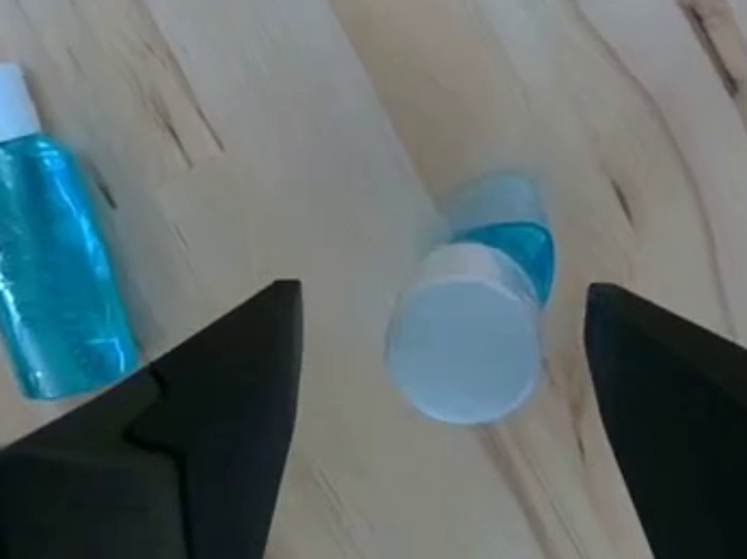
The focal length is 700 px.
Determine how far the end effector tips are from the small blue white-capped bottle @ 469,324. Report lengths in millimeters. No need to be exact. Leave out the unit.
10
